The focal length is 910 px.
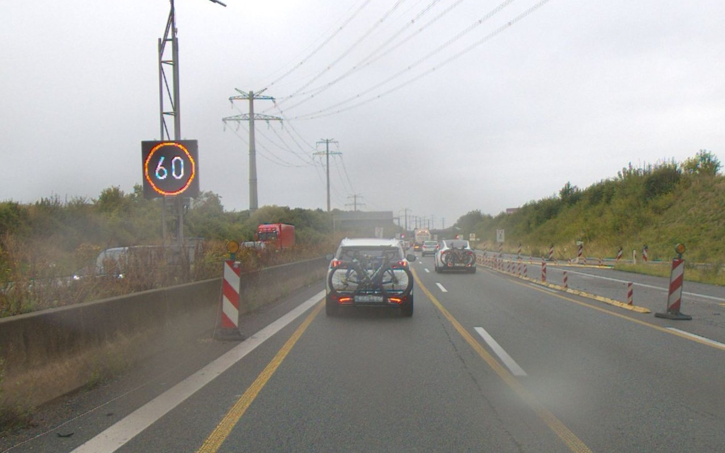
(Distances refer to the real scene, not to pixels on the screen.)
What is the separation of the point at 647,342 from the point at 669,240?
56.3 meters

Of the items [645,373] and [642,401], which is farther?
[645,373]

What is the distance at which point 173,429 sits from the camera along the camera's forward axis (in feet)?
24.4

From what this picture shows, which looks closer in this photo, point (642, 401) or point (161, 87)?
point (642, 401)

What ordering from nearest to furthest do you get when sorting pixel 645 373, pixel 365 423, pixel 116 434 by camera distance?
pixel 116 434, pixel 365 423, pixel 645 373

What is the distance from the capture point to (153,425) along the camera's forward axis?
7.70m

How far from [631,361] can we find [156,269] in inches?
331

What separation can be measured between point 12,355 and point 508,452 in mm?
4227

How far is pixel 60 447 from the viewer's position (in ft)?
22.3

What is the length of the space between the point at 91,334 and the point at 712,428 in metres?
6.28

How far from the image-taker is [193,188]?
18.7 m

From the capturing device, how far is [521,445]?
685 cm

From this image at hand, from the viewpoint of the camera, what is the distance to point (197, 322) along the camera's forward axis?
14.6 m

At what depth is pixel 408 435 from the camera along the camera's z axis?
24.0ft

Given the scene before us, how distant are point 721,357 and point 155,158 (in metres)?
11.5

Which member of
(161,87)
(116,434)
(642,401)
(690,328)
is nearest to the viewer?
(116,434)

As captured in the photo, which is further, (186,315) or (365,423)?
(186,315)

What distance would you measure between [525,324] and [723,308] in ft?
22.4

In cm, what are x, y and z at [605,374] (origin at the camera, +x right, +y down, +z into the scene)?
(289, 167, 1077)

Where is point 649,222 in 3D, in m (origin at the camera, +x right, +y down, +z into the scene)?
(23.69, -0.36, 74.75)

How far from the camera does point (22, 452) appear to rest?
6.66 metres

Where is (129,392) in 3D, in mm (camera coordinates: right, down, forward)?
(-2347, 1594, 9287)

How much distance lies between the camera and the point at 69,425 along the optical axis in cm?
761
